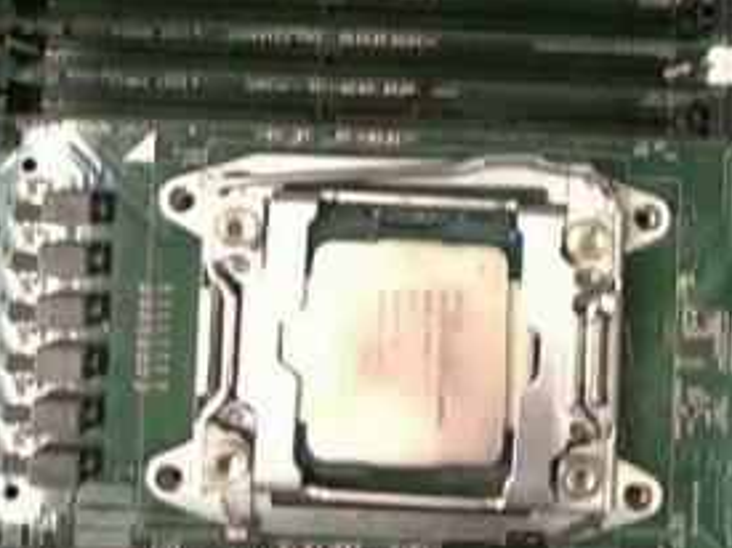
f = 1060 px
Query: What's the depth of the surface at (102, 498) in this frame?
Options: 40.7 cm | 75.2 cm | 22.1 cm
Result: 22.1 cm
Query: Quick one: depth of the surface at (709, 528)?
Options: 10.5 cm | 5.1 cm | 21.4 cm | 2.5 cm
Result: 21.4 cm
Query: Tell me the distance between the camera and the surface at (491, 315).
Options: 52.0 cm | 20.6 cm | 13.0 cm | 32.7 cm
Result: 20.6 cm
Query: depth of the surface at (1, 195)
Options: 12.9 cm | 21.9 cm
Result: 21.9 cm
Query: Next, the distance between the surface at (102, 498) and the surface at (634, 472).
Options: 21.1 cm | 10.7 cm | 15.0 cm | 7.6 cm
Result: 10.7 cm
